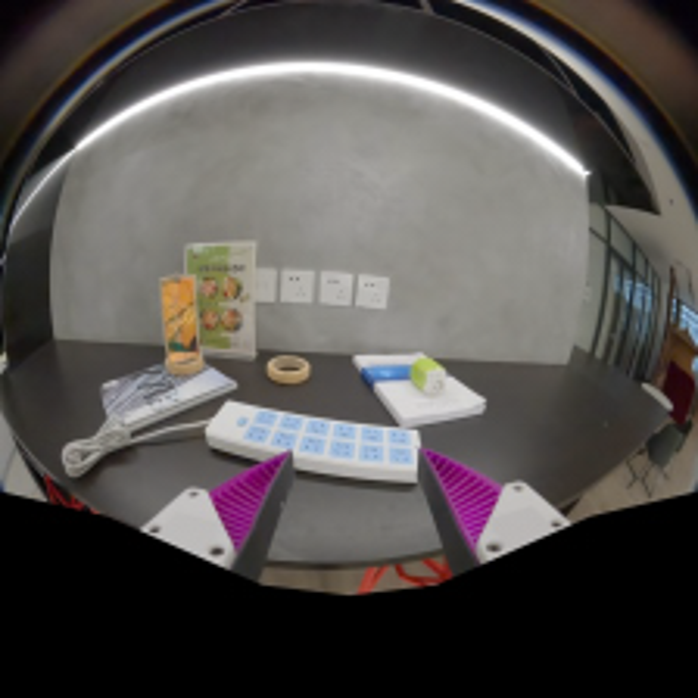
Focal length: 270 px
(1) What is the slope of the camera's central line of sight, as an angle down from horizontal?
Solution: 20°
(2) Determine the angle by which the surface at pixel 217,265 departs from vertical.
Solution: 1°
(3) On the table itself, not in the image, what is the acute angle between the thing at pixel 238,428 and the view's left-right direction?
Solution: 4°
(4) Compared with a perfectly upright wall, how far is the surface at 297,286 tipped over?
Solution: 1°
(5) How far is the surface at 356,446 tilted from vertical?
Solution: 88°
